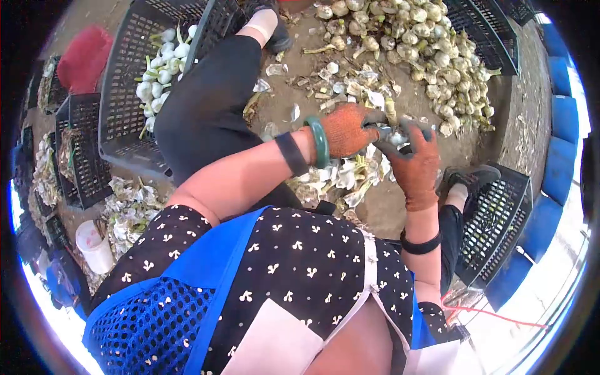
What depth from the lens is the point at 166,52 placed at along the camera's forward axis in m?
0.345

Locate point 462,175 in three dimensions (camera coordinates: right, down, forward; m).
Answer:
(0.572, -0.018, 0.518)

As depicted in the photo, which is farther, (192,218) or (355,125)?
(355,125)

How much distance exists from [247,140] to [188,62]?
0.189m

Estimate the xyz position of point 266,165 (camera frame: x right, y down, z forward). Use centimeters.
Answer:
(-4.5, -1.9, 23.1)

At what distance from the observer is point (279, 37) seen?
403mm

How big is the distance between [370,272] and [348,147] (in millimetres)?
149

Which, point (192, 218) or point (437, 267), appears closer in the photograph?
point (192, 218)

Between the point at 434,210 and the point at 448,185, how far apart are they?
1.563ft

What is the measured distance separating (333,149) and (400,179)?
12.6 cm

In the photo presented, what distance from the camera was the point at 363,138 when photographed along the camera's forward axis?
23.6cm

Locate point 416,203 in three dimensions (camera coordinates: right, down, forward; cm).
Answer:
(17.5, 3.5, 26.0)

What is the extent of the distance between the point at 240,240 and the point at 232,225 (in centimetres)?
3.0

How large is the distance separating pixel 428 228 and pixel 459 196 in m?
0.414

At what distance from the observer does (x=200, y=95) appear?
0.242 meters

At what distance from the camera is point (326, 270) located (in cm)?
15.0

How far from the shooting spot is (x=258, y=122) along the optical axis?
1.704ft

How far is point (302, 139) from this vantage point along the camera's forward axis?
0.757 ft

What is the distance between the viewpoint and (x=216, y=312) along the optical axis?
9.4cm

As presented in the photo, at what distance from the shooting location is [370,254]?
18.9 cm
